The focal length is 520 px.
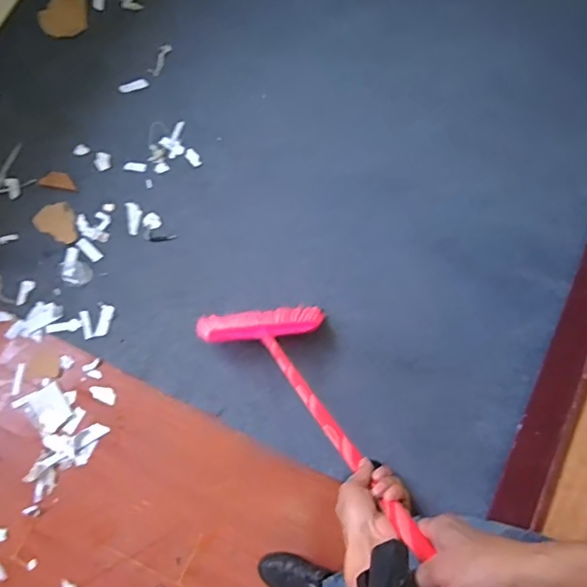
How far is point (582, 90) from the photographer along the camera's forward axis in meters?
1.56

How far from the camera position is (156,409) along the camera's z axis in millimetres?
1404

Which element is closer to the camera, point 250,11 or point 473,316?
point 473,316

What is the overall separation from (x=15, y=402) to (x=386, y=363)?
39.70 inches

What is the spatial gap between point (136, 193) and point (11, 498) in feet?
2.89

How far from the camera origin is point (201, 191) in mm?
1525

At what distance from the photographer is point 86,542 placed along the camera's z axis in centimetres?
133.5

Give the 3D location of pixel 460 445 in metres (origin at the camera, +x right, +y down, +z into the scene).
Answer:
(0.447, 0.405, 1.399)

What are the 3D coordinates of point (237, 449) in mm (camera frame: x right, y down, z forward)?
(-146, 405, 1361)

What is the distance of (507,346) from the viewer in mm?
1440

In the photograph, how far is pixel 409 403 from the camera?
4.711 ft

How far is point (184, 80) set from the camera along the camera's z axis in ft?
5.34

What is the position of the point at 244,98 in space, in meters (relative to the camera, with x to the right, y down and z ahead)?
(-0.151, -0.601, 1.612)

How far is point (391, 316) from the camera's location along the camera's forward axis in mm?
1458

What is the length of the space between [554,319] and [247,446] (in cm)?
89.7

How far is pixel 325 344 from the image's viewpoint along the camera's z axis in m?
1.47

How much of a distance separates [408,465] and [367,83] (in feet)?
3.78

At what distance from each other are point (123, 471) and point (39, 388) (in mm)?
321

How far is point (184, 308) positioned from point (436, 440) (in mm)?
779

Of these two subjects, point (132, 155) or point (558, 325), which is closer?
point (558, 325)

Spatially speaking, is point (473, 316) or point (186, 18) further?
point (186, 18)
